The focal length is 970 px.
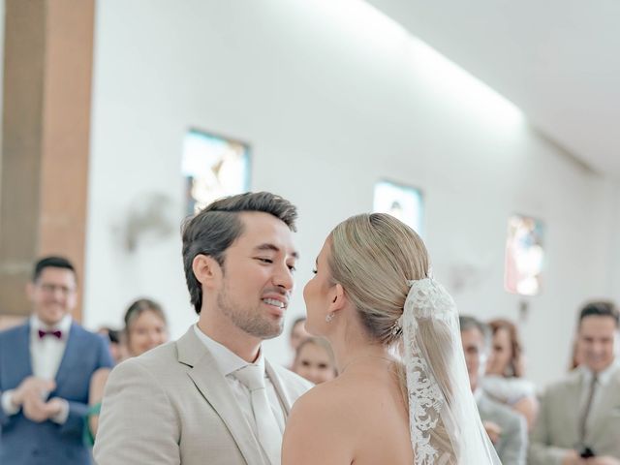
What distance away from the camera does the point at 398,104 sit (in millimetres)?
12602

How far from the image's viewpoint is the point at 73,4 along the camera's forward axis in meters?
7.70

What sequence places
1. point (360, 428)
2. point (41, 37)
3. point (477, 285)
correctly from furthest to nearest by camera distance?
point (477, 285), point (41, 37), point (360, 428)

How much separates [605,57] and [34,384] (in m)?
9.32

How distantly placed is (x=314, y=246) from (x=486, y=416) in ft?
21.0

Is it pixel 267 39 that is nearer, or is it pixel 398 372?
pixel 398 372

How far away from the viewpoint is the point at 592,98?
563 inches

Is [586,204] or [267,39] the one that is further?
[586,204]

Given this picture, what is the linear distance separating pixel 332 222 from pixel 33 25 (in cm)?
464

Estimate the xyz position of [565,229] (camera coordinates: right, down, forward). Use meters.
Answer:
(4.89, -0.07, 18.66)

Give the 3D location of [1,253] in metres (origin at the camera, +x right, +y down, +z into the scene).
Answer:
(-2.39, 0.16, 7.55)

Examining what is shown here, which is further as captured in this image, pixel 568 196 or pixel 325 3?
pixel 568 196

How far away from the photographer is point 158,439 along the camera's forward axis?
2.24 metres

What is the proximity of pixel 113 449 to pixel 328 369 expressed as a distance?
2.47m

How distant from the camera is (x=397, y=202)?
1264cm

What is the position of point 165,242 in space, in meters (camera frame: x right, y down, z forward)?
(-1.30, 0.09, 8.71)

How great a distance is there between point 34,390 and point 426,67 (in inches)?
378

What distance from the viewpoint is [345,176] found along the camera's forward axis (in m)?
11.5

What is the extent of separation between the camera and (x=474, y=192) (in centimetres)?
1479

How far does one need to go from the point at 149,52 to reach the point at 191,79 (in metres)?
0.61

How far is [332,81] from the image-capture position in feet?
36.9

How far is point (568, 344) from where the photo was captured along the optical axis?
1888 cm

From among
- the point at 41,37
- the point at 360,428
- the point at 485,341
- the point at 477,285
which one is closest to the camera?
the point at 360,428
